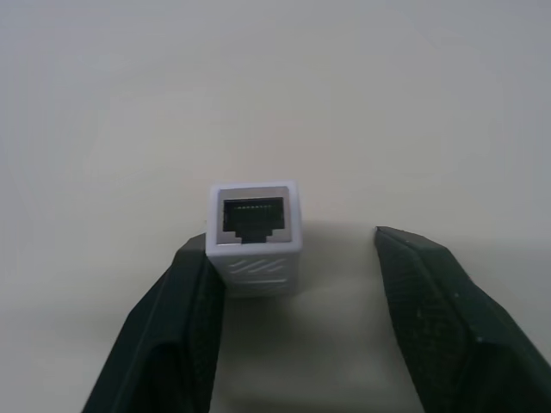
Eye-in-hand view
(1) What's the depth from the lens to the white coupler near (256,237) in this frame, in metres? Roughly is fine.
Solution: The camera is 0.07m from the white coupler near (256,237).
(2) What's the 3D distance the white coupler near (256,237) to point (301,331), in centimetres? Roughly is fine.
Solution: Somewhere around 3cm.
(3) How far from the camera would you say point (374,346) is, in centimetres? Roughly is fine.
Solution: 9cm or so.
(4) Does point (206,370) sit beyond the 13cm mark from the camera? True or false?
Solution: false
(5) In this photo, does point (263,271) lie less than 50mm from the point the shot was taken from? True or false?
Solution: false
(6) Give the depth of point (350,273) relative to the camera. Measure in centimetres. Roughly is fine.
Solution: 10cm from the camera.
